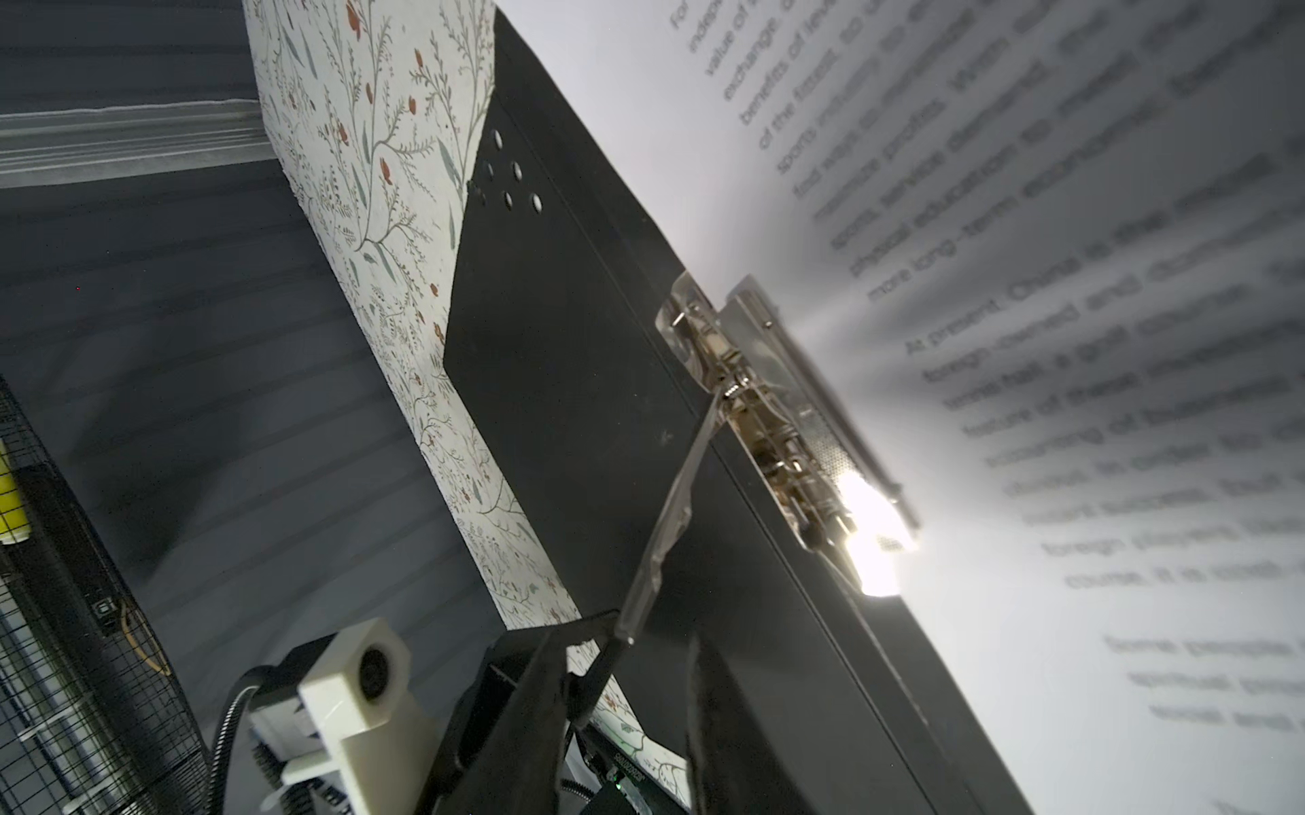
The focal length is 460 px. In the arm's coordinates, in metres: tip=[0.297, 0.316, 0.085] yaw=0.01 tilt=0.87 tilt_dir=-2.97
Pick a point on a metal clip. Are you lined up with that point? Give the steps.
Metal clip: at (770, 423)
Where the gripper would land, going straight down: (800, 497)
Gap right in the picture ≈ -0.014 m
Gap up in the picture ≈ 0.017 m
Picture right, in the arm's axes = (cos(yaw), sin(yaw)) = (cos(0.01), sin(0.01)) = (1.000, 0.010)
Picture up, in the arm's axes = (-sin(yaw), cos(yaw)) = (-0.010, 1.000)
Move = gap right · picture right + gap up · picture up = -0.014 · (1.000, 0.010) + 0.017 · (-0.010, 1.000) = (-0.014, 0.017) m
Goal = tip + move = (0.297, 0.316) + (-0.014, 0.017) = (0.283, 0.333) m
Distance to move = √((-0.014)² + 0.017²) = 0.022 m
Lined up (within 0.02 m)? 0.022 ≥ 0.02, so no
